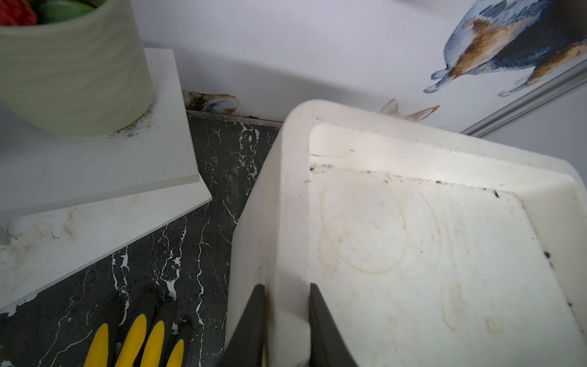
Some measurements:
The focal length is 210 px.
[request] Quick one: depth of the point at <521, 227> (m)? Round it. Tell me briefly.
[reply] Depth: 0.17 m.
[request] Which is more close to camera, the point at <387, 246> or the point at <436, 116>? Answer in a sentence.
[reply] The point at <387, 246> is nearer the lens.
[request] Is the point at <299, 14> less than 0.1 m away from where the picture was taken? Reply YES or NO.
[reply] NO.
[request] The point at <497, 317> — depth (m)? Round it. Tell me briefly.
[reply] Roughly 0.14 m from the viewpoint.
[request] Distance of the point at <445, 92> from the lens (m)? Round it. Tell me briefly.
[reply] Depth: 0.43 m.
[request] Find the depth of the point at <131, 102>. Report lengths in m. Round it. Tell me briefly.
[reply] Roughly 0.16 m.
